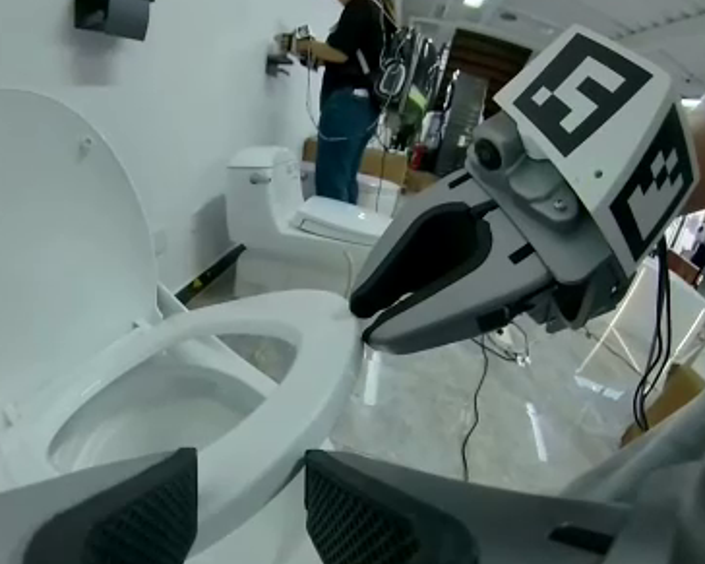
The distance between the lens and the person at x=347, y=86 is 129.3 cm.
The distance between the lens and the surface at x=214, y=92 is 97.1 cm.
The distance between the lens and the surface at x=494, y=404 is 111.7 cm.
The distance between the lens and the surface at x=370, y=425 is 90.0 cm.
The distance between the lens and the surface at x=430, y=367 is 123.2 cm.
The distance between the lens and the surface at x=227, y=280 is 141.9 cm.
